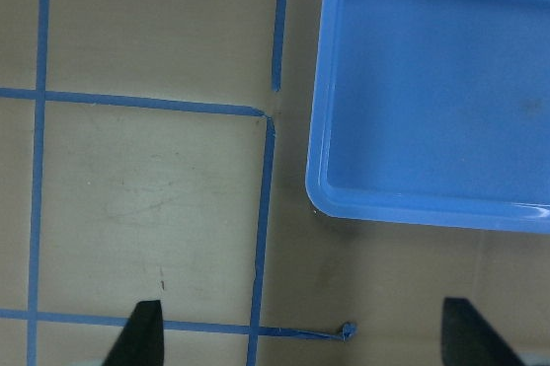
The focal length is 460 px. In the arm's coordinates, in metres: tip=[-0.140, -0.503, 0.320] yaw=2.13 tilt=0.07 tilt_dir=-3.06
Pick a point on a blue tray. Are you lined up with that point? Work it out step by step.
Blue tray: pixel (447, 120)
Where the gripper would land: (273, 178)
Error right in the picture ≈ 0.183 m
Error up in the picture ≈ 0.057 m
Picture right, in the arm's axes = (cos(yaw), sin(yaw)) = (cos(2.13), sin(2.13)) = (-0.531, 0.848)
Picture up, in the arm's axes = (-sin(yaw), cos(yaw)) = (-0.848, -0.531)
Move = error right × picture right + error up × picture up = 0.183 × (-0.531, 0.848) + 0.057 × (-0.848, -0.531) = (-0.146, 0.125) m
Target = tip + move = (-0.140, -0.503) + (-0.146, 0.125) = (-0.286, -0.378) m
Length of the move = √((-0.146)² + 0.125²) = 0.192 m
Lined up (within 0.02 m)? 0.192 ≥ 0.02, so no
